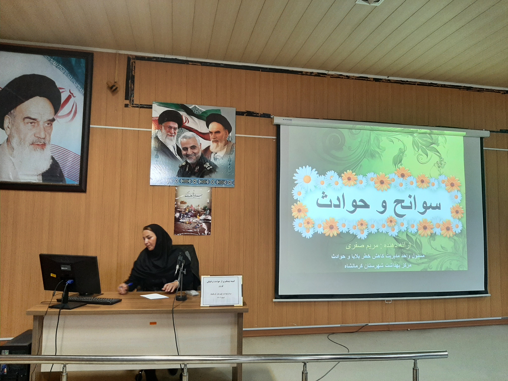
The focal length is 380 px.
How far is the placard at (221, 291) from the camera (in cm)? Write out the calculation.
Endpoints: (201, 291), (242, 291)
Actual span ≈ 30.6 cm
Apparent span = 242 − 201 = 41 px
Distance = focal length × actual span / apparent span = 380 × 30.6 / 41 = 283.6 cm
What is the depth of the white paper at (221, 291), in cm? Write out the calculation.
Endpoints: (201, 291), (242, 291)
Actual span ≈ 30.4 cm
Apparent span = 242 − 201 = 41 px
Distance = focal length × actual span / apparent span = 380 × 30.4 / 41 = 281.8 cm
